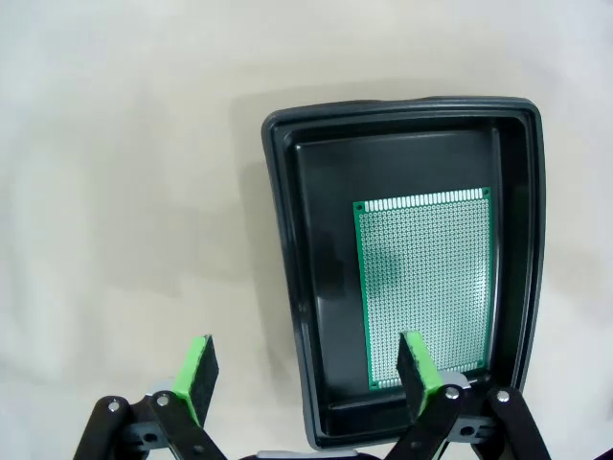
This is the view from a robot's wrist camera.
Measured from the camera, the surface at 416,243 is 18 centimetres away.
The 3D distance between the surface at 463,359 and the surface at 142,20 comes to 29 centimetres.
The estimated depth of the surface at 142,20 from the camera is 16 centimetres.
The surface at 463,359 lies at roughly 20 centimetres from the camera.
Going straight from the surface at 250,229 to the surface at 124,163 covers 8 centimetres.
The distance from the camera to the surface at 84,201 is 18 centimetres.
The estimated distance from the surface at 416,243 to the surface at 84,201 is 20 centimetres.
